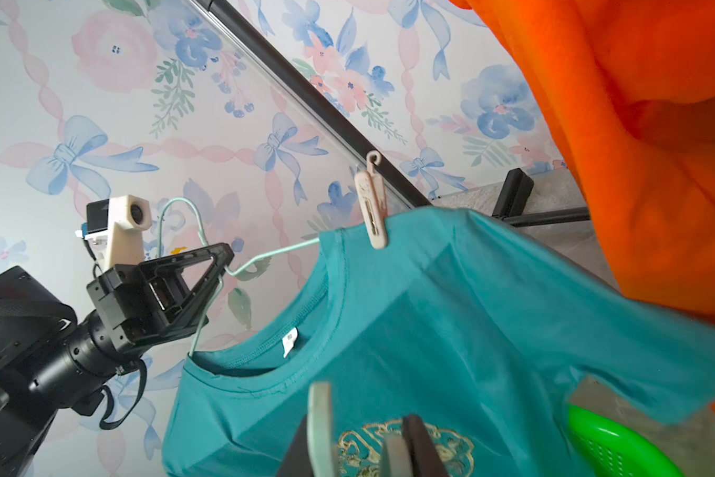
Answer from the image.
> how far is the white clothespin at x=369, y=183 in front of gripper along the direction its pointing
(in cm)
20.1
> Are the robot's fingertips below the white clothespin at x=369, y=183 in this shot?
yes
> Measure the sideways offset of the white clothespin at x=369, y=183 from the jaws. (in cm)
0.3 left
